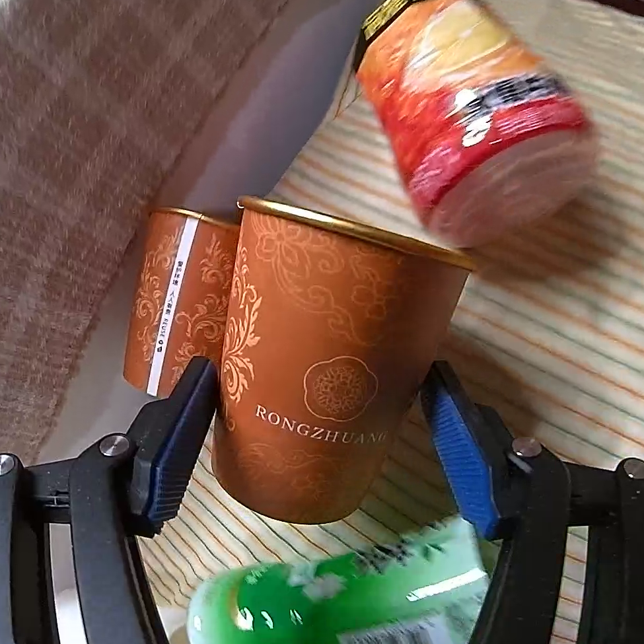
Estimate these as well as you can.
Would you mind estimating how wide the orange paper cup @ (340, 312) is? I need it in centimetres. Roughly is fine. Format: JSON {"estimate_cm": 5}
